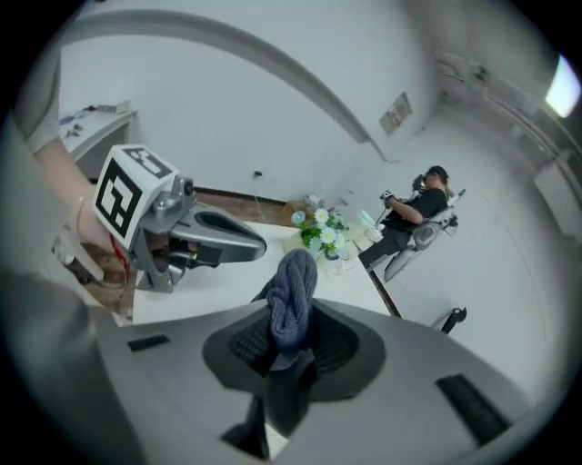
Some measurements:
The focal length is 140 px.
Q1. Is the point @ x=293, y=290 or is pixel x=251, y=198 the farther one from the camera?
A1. Pixel x=251, y=198

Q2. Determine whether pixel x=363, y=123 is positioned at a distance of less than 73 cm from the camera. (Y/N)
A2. N

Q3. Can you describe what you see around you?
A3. I'm looking through a wide round lens at a pale room, with a dark blue-grey knitted item held between the jaws in front of me. Beyond it is a white table with a bunch of white, blue and yellow flowers, and someone in black clothes and a dark cap is sitting past the table. On the left, a hand is holding another gripper with a black-and-white marker cube on it.

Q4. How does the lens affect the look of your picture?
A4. It's a fisheye view, with curved lines and dark corners.

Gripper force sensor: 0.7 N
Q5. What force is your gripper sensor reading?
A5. 0.7 N

